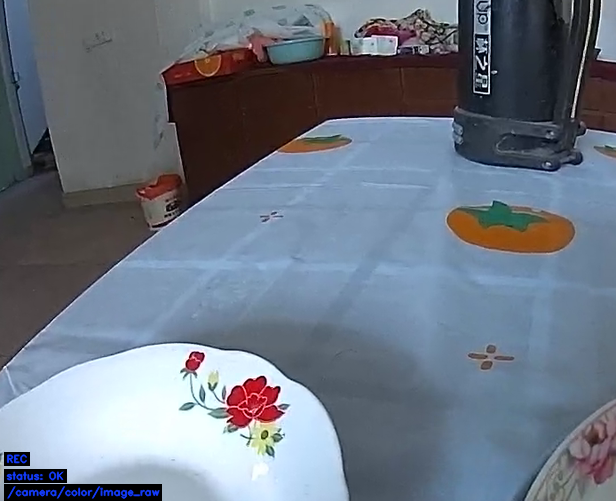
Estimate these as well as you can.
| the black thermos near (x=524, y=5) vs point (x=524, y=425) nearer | point (x=524, y=425) |
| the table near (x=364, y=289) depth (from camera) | 0.30 m |
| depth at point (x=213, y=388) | 0.21 m |
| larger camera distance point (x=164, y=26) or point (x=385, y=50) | point (x=164, y=26) |
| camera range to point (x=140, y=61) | 3.15 m |
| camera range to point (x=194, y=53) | 2.54 m |
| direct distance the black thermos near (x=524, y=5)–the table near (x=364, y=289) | 0.32 m |
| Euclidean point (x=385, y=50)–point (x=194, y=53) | 0.91 m |
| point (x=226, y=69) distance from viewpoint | 2.47 m |
